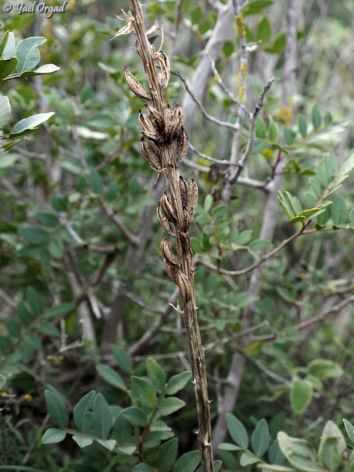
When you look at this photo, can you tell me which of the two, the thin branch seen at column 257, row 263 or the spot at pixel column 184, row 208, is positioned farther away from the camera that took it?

thin branch seen at column 257, row 263

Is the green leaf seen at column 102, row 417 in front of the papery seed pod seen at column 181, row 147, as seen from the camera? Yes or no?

no

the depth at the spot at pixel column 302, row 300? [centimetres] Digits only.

54.9

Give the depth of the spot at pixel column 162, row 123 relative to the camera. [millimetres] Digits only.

316

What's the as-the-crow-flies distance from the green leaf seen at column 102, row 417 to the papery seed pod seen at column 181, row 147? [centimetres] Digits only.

16.8

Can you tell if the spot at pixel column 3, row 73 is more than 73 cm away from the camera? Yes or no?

no

